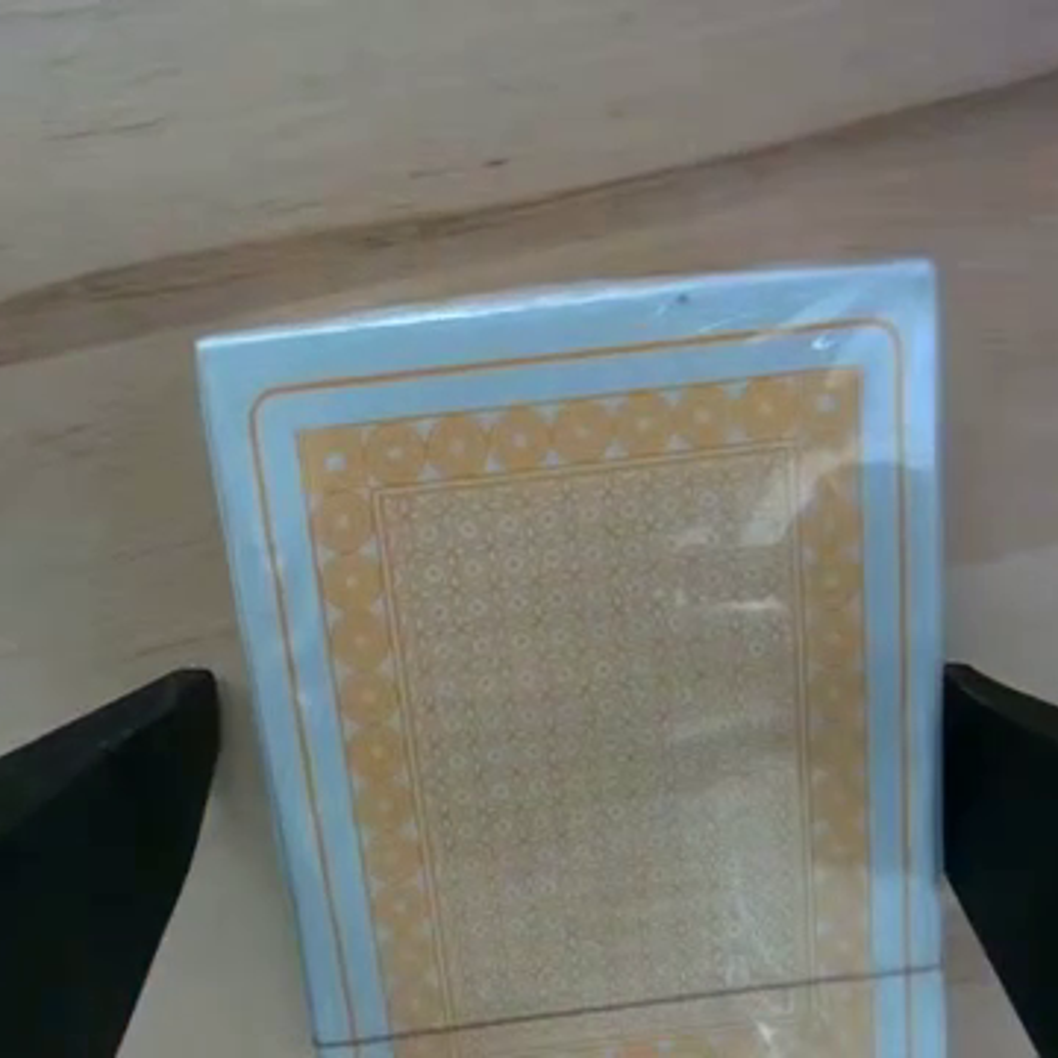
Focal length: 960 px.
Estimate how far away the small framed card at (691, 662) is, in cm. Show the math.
True span ~ 6.4 cm
Edge pixels: (250, 670), (937, 659)
Span in the image = sqrt((937 - 250)**2 + (670 - 659)**2) = 687 px
Distance from the camera = focal length * true span / span in the image = 960 * 6.4 / 687 = 8.9 cm
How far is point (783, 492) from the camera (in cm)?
8.5
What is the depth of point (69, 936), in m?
0.077
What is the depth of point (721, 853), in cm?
9.2
